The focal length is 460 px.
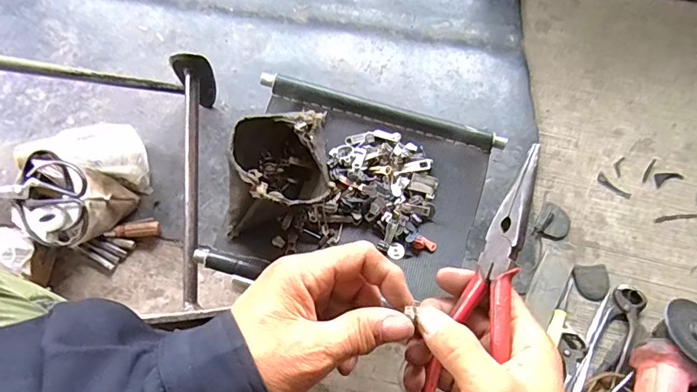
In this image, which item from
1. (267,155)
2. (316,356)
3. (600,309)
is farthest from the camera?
(600,309)

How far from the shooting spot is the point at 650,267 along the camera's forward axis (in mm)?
710

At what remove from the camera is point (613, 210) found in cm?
73.8

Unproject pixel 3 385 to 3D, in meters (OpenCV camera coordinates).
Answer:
(-0.170, 0.093, 0.226)

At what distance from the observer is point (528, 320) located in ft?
0.898

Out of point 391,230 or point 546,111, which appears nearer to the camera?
point 391,230

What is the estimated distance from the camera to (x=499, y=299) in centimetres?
27.6

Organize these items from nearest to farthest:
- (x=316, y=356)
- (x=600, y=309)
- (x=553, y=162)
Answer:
1. (x=316, y=356)
2. (x=600, y=309)
3. (x=553, y=162)

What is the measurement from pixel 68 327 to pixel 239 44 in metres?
0.638

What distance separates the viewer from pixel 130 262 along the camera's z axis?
2.238ft

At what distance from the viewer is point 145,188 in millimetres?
711

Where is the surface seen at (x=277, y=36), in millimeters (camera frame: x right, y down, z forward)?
(-124, -278, 805)

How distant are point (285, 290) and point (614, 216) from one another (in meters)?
0.660

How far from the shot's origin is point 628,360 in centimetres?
65.5

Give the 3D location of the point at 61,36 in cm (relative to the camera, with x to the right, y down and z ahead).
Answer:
(-48.8, -27.1, 78.2)

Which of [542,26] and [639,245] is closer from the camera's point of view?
[639,245]

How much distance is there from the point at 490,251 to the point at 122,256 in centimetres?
57.9

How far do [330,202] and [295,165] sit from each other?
0.055 meters

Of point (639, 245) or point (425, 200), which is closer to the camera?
point (425, 200)

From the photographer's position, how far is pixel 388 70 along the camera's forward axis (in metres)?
0.793

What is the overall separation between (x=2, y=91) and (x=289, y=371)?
2.561 feet

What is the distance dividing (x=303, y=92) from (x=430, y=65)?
1.146ft

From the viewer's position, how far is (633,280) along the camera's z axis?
0.704m
